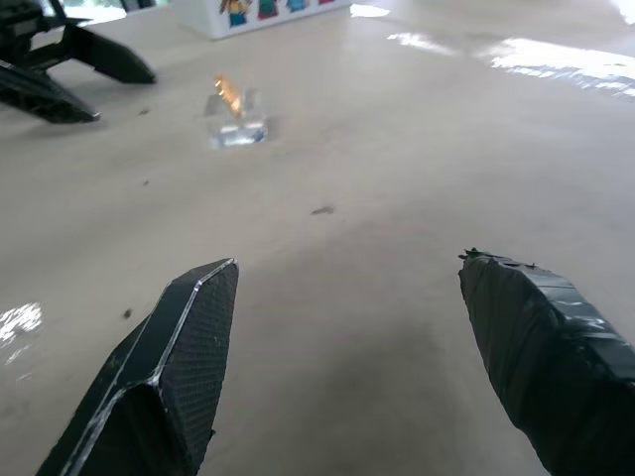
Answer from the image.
By my estimate, point 376,339 is 10.3 centimeters from the camera.
From the lens, point 306,130 is about 21.8 centimeters away.
Of the two, point 167,197 and point 124,313, the farther is point 167,197.
By my estimate, point 561,363 is 6.4 centimeters from the camera.
The image puts point 373,437 at a depth of 8.0 centimeters.
From the viewpoint of this photo, point 326,431 is 8.1 centimeters away.
Between point 124,313 and point 306,130, the distance is 13.5 centimeters.
